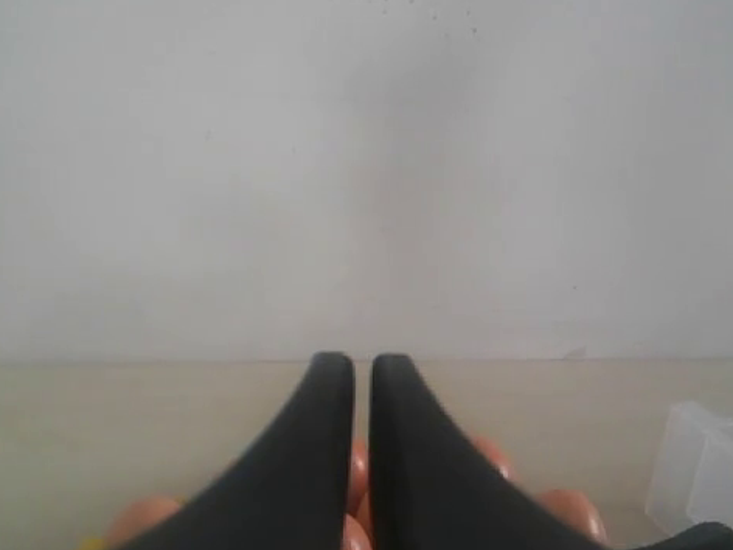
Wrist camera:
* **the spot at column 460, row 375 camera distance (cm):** 62.3
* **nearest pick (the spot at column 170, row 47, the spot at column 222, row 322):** spot at column 170, row 47
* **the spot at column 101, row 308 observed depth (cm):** 56.6
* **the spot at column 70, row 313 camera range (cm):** 56.4
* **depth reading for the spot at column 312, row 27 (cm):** 51.2
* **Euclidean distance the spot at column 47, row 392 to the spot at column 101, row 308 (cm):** 6.7
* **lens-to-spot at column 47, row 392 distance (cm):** 54.8
